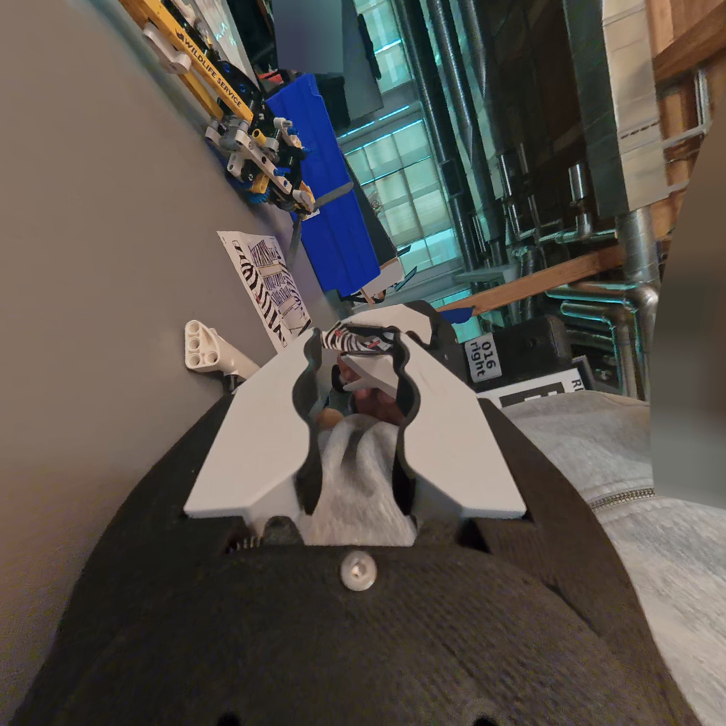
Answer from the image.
<question>Need the farther of point x=394, y=12 and point x=90, y=419 from the camera.</question>
<answer>point x=394, y=12</answer>
<question>So how far is point x=394, y=12 from point x=93, y=222?</question>
<answer>735.3 cm</answer>
<question>depth of point x=147, y=342</question>
<answer>12.1 cm</answer>
<question>Depth of point x=23, y=33 from the viewer?</question>
<answer>11.3 cm</answer>
<question>When you look at this picture and think about how far things are from the camera, which would you say is nearer, point x=643, y=71 or point x=64, y=79?</question>
<answer>point x=64, y=79</answer>
<question>What is the true 3D distance from point x=90, y=419 to point x=147, y=342?</question>
<answer>3.9 cm</answer>
